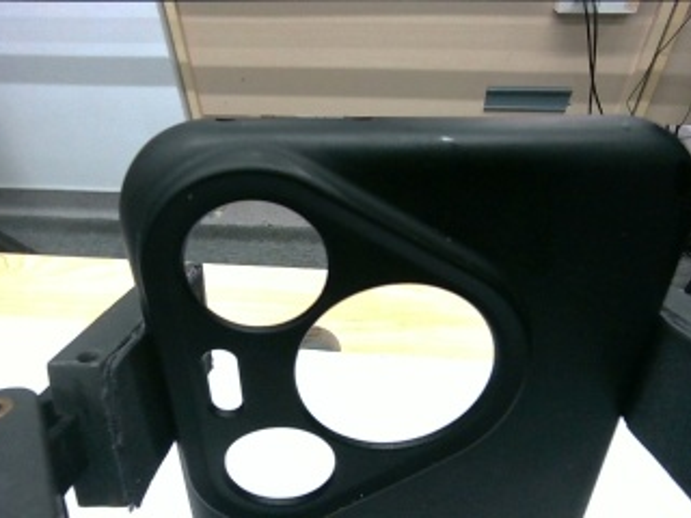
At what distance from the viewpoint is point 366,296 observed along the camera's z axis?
34.4cm

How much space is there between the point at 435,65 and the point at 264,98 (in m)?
0.466

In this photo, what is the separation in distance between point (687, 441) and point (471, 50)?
1236 mm

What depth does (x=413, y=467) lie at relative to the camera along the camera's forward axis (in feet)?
0.268

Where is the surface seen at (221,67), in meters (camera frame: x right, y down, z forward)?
(-0.329, -0.507, 1.246)

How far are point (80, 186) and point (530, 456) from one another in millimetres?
1704

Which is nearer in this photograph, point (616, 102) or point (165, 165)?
point (165, 165)

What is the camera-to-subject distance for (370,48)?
3.847 ft

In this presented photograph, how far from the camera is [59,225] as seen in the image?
1.528 m

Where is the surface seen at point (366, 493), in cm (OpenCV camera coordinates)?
(0.4, 4.2, 8.4)

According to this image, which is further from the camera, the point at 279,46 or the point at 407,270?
the point at 279,46

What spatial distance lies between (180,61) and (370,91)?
0.506 metres

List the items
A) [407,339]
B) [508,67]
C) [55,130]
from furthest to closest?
[55,130] > [508,67] > [407,339]

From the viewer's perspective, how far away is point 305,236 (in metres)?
1.479

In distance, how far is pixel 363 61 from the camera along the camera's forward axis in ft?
3.925

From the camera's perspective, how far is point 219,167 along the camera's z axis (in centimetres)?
6.1

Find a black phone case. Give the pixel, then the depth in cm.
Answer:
(566, 268), 6.8 cm

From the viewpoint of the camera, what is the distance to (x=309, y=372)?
0.909 feet
